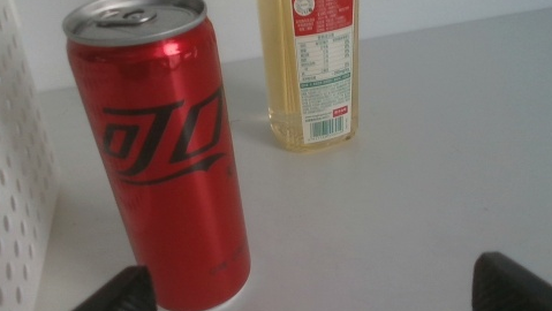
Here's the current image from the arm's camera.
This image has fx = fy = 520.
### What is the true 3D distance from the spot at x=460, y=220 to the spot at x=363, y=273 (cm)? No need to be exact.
7cm.

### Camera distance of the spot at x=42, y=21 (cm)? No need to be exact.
48cm.

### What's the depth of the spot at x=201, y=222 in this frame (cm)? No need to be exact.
23cm.

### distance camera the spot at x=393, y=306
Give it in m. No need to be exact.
0.26m.

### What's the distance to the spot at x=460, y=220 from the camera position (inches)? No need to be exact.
12in.

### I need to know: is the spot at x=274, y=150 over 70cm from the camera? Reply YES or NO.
NO.

